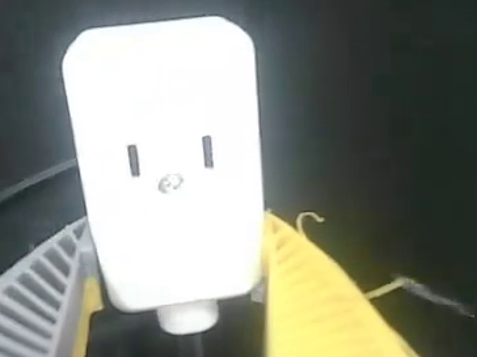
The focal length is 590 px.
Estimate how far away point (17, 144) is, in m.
0.164
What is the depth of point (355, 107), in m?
0.183
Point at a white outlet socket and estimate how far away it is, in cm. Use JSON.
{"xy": [167, 160], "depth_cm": 11.1}
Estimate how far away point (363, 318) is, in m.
0.097
